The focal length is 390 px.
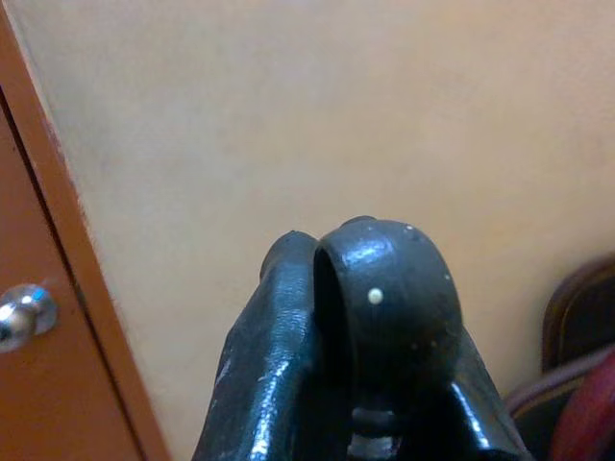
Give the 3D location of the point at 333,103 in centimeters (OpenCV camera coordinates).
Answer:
(3.0, -14.6, 46.8)

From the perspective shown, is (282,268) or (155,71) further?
(155,71)

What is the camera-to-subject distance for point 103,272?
17.94 inches

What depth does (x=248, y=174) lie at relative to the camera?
46.4cm

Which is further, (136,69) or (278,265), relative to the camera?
(136,69)

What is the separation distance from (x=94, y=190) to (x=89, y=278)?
0.332 feet

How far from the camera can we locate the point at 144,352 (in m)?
0.49

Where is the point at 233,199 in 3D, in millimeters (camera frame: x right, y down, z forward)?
(-89, -31, 466)

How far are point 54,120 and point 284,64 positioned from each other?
261mm

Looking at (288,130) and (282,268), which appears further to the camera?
(288,130)

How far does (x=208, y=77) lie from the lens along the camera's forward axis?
43.7cm

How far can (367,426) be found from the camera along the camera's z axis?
61 millimetres

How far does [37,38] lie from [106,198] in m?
0.18

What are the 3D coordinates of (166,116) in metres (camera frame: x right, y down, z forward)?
(-0.160, -0.122, 0.439)

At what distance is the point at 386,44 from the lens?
47.0 centimetres

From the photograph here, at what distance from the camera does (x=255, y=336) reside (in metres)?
0.06

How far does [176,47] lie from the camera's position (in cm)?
42.6

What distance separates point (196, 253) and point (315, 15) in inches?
12.19

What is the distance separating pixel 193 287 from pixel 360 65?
0.34m

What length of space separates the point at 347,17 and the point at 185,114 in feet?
0.72

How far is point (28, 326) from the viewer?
0.42 metres
